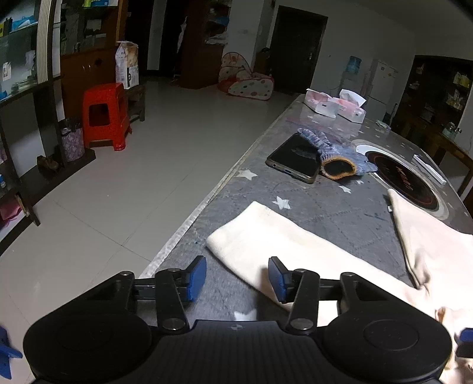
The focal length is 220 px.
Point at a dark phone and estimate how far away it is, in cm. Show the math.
Pixel: (296, 157)
Opposite edges: (278, 147), (319, 166)
Apparent size = sqrt((319 - 278)^2 + (166 - 147)^2) = 45 px
Actual size ≈ 7.2 cm
Depth = focal length * actual size / apparent size = 220 * 7.2 / 45 = 35.2 cm
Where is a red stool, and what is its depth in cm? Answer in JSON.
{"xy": [105, 120], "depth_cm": 137.5}
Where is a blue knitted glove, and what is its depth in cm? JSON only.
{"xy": [340, 162], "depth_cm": 32.0}
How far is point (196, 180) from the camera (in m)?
1.38
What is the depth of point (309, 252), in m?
0.19
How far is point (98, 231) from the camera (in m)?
0.95
